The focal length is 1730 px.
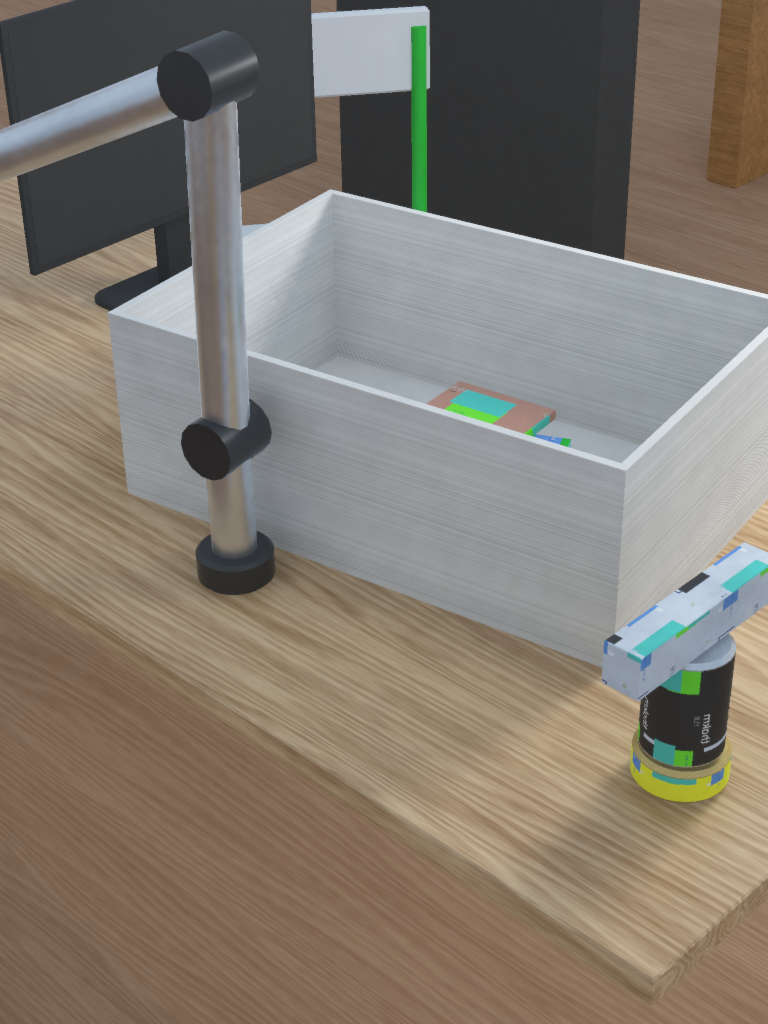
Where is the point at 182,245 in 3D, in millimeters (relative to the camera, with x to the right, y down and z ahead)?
(-270, -358, 2320)

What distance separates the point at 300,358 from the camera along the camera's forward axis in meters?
2.111

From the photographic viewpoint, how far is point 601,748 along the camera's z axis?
60.37 inches

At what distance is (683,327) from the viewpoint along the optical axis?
6.148 feet

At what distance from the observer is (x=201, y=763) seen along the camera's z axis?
2653 mm

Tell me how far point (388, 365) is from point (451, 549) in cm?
51.9

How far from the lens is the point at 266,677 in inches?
64.10

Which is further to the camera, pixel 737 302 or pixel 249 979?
pixel 249 979

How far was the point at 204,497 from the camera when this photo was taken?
184.5 cm

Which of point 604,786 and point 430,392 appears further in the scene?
point 430,392

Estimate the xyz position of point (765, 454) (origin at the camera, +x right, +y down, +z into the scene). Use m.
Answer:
(0.404, -0.061, 1.830)

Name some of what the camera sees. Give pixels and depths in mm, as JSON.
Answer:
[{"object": "box", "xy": [686, 623], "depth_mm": 1372}]

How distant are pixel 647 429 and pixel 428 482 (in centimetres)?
41.0

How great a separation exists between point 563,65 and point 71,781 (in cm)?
185.7

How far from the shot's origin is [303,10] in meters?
2.323

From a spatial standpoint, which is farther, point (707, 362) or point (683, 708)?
point (707, 362)

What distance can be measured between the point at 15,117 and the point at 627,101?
1.911 m

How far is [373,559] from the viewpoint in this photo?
5.713 feet
